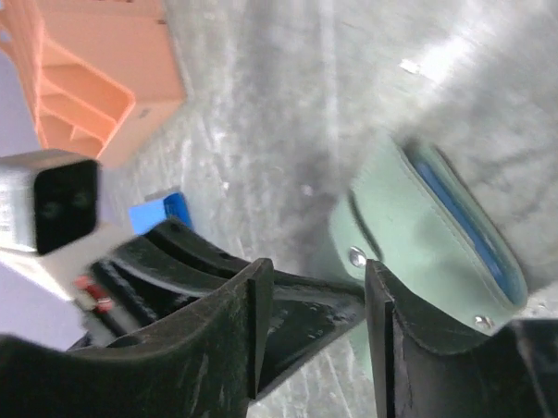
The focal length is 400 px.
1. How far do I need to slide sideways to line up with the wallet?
The lateral move that lines the hand up with the wallet is 3.9 centimetres to the right.
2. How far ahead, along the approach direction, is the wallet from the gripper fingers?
Moving straight along its axis, the tool tip reaches the level of the wallet after 3.3 centimetres.
